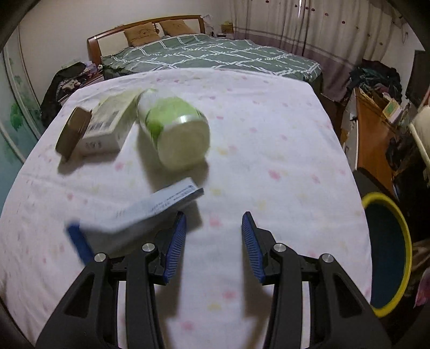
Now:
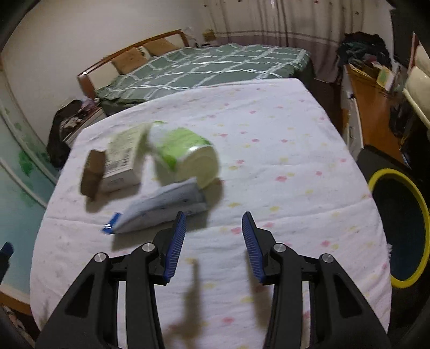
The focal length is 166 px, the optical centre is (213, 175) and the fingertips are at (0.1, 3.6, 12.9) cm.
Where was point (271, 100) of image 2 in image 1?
[278, 95]
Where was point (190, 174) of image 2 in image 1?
[175, 147]
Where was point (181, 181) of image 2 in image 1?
[163, 154]
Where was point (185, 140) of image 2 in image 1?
[177, 108]
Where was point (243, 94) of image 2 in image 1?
[250, 83]
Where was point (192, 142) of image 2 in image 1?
[184, 112]
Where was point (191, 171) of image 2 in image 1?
[177, 145]
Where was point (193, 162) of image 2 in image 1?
[181, 134]
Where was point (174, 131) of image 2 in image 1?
[168, 99]
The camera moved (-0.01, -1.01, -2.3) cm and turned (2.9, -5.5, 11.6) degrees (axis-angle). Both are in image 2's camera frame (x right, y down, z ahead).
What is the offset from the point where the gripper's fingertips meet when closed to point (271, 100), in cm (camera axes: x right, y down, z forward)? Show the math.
In image 1: (278, 95)
Lens distortion: too large to triangulate
Depth ≈ 26.9 cm
Right of the camera ≈ 10.7 cm
Down from the camera ≈ -13.9 cm
From the fingertips = (right, down, depth) - fingertips = (10.7, -13.9, 26.9) - (0.1, 3.6, 12.9) = (10.6, -17.5, 14.0) cm
Between the fingers? no
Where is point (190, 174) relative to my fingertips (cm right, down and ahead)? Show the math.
In image 1: (175, 147)
Lens distortion: small
With the camera's turn undone = (175, 147) rotated by (-2.9, 5.5, -11.6) degrees = (188, 162)
Parallax in y = 162 - 174 = -12 px
Pixels from centre = 162 - 175 = -13 px
Depth = (focal length * move down - pixels from centre * move ahead) / parallax = (166 * (-1.01) - (-13) * (-2.3)) / (-12) = (-167.66 - 29.9) / (-12) = -197.56 / (-12) = 16.5 cm
Right of the camera = (x - centre x) * depth / focal length = (190 - 213) * 16.5 / 166 = -2.3 cm
Down from the camera = (y - centre y) * depth / focal length = (174 - 175) * 16.5 / 166 = -0.1 cm
From the fingertips = (right, down, depth) - fingertips = (-2.3, -0.1, 16.5) - (0.1, 3.6, 12.9) = (-2.4, -3.7, 3.6) cm
Between the fingers? no
